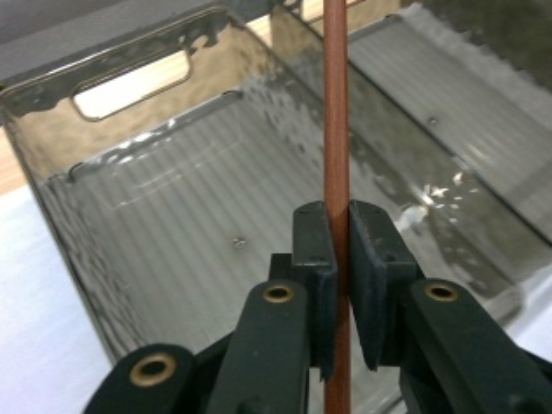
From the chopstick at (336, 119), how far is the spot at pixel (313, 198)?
17.5 cm

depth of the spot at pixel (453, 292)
6.7 cm

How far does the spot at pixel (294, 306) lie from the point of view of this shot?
6.6 cm

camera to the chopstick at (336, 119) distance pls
9.7 cm

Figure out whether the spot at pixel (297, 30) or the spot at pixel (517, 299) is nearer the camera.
the spot at pixel (517, 299)

